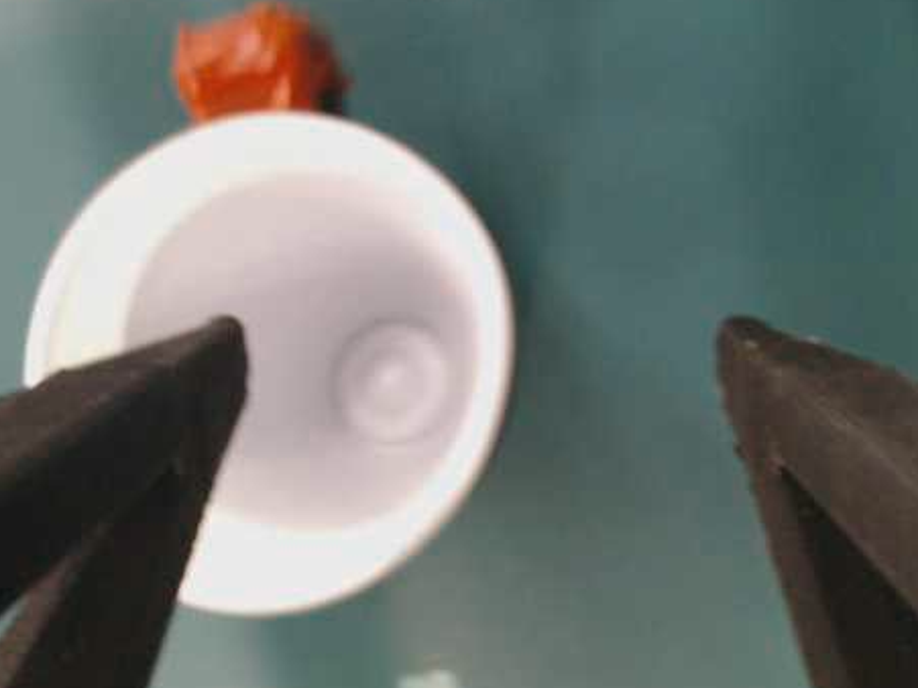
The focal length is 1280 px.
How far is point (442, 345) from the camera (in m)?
0.282
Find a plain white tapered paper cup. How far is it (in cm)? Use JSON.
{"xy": [292, 349], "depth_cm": 26.6}
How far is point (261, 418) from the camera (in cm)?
25.6
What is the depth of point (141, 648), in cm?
10.4
